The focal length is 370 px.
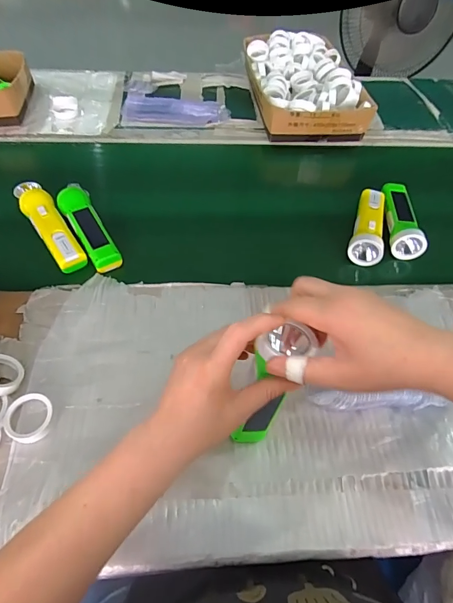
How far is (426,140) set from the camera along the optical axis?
0.743 metres

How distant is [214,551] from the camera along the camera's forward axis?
0.362m

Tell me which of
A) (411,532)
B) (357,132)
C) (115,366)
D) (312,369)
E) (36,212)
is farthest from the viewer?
(357,132)

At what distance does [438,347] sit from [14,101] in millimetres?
776

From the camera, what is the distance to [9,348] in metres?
0.468

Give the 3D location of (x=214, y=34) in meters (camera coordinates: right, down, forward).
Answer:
(-0.072, -1.639, 2.256)

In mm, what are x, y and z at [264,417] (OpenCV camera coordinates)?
(41, 126, 397)

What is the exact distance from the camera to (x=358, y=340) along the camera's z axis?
26.5 centimetres

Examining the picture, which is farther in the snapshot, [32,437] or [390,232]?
[390,232]

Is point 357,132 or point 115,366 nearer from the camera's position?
point 115,366

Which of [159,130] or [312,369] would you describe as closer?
[312,369]

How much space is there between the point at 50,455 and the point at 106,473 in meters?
0.150

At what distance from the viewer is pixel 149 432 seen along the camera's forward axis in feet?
0.994

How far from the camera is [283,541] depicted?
0.372m

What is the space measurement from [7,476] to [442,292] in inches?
23.92

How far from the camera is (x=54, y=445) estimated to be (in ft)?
1.332

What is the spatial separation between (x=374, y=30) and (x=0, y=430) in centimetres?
122.3

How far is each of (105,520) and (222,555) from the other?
0.486 ft

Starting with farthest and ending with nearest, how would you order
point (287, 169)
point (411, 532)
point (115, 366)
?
point (287, 169), point (115, 366), point (411, 532)

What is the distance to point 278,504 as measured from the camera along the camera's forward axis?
388 mm

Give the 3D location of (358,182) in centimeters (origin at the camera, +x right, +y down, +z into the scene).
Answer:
(28.9, -26.0, 80.6)

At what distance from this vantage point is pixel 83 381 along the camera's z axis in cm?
45.1

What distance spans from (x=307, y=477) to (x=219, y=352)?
8.37 inches
